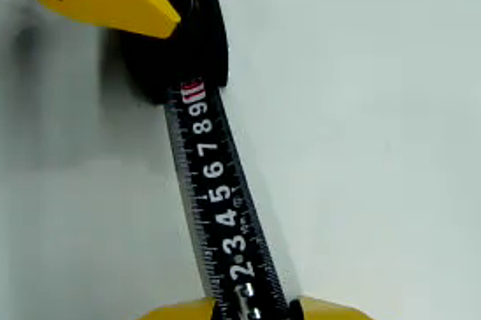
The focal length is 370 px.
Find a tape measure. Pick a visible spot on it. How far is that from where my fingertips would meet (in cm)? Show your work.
Where the fingertips would meet: pixel (259, 296), depth ≈ 12.5 cm
Tape measure: pixel (223, 220), depth ≈ 12.8 cm
Ahead = object depth - fingertip depth = 12.8 - 12.5 = 0.3 cm
Right of the fingertips ≈ -1.3 cm
Down from the fingertips ≈ -2.9 cm
Straight-line distance = √(ahead² + right² + down²) = √(0.3² + (-1.3)² + (-2.9)²) = 3.2 cm
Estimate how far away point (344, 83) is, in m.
0.170
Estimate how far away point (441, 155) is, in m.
0.149
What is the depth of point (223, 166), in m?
0.138
